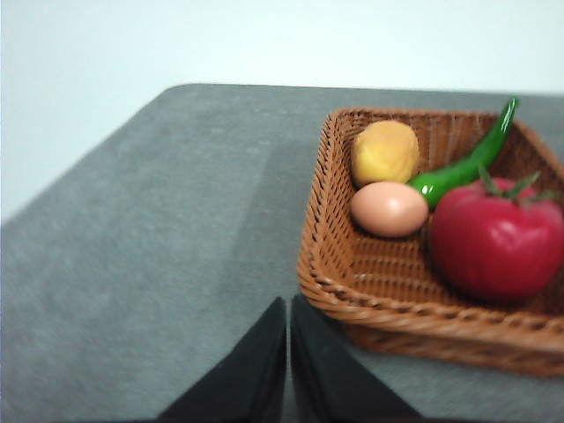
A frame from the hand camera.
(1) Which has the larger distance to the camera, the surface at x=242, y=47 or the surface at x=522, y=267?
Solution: the surface at x=242, y=47
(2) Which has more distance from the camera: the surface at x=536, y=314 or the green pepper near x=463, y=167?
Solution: the green pepper near x=463, y=167
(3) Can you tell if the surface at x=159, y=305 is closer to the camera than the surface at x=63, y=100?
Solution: yes
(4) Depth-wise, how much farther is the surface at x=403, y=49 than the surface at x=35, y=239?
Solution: roughly 31.8 cm
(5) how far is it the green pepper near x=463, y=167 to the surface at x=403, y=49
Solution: roughly 36.4 cm
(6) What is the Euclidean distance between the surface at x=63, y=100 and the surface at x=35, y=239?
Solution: roughly 51.5 cm
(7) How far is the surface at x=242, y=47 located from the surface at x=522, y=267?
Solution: roughly 57.6 cm
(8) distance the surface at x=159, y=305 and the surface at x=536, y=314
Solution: roughly 25.3 cm
